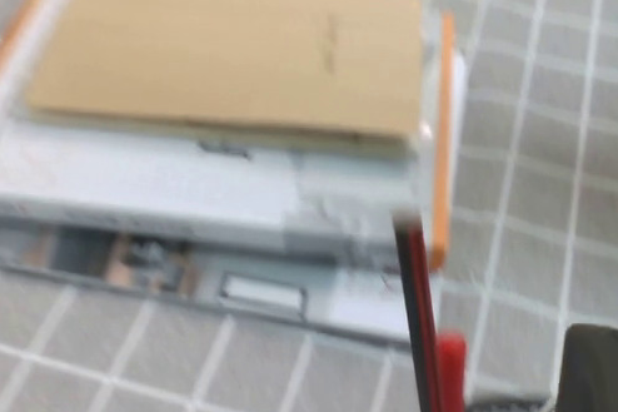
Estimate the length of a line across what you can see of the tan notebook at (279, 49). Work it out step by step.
Physical size ≈ 20.7 cm
Edges: (51, 38), (420, 57)
Apparent size = √((420 − 51)² + (57 − 38)²) = 369 px
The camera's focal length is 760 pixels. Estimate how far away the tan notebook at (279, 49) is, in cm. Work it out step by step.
Distance = focal length × physical size ÷ apparent size = 760 × 20.7 ÷ 369 = 42.6 cm
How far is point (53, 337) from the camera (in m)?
0.351
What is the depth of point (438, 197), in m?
0.391
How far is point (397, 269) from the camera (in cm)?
38.1
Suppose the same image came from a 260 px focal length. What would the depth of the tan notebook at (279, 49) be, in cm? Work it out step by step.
Distance = focal length × physical size ÷ apparent size = 260 × 20.7 ÷ 369 = 14.6 cm
